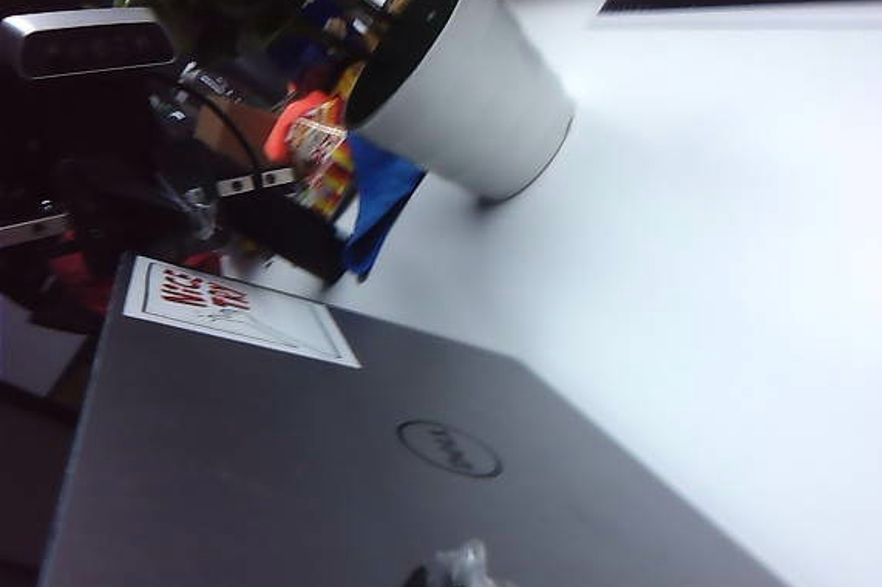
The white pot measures 16.5 cm across.
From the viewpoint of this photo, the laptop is 19.2 cm away.
